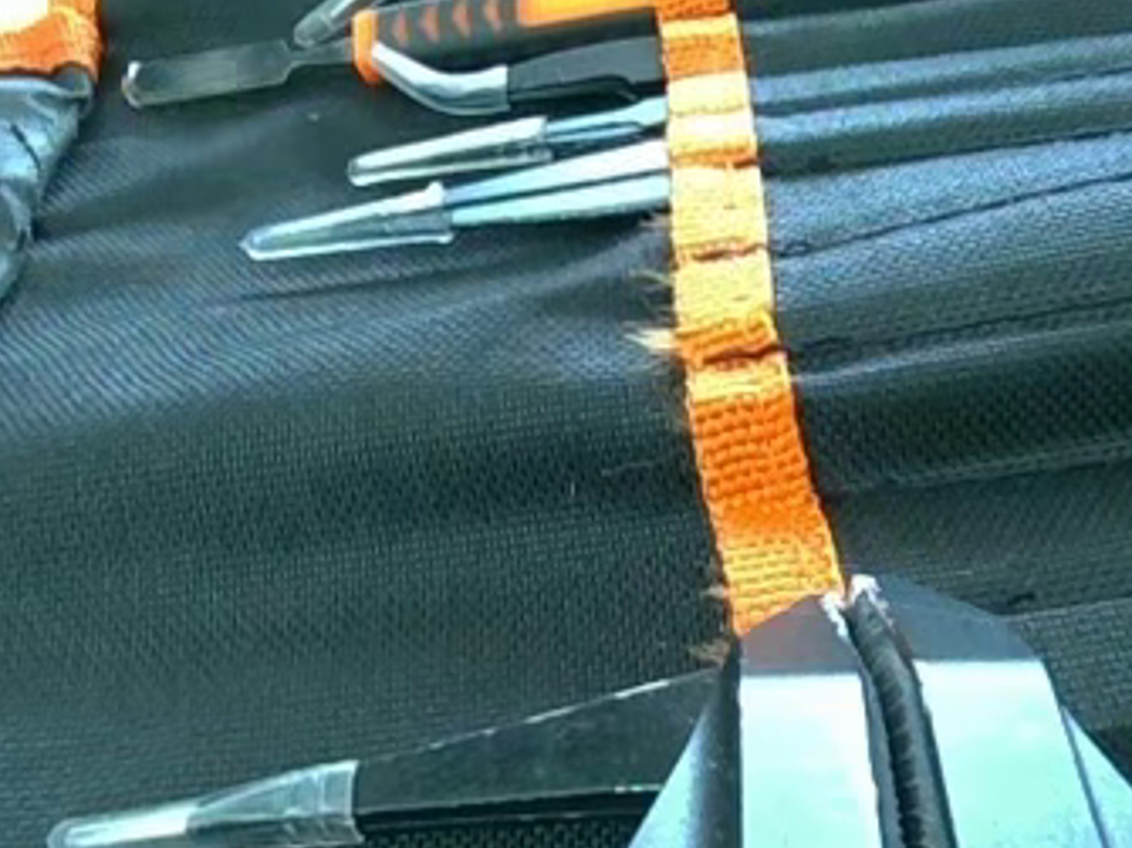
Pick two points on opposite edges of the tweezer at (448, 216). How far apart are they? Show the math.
True size ~ 5.2 cm
Endpoints: (252, 256), (666, 173)
Size in the image = sqrt((666 - 252)**2 + (256 - 173)**2) = 422 px
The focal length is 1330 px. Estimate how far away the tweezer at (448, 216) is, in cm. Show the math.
Depth = focal length * true size / size in the image = 1330 * 5.2 / 422 = 16.4 cm
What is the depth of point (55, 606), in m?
0.129
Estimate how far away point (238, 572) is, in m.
0.129
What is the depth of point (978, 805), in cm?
7.1
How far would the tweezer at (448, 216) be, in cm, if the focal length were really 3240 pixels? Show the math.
Depth = focal length * true size / size in the image = 3240 * 5.2 / 422 = 39.9 cm
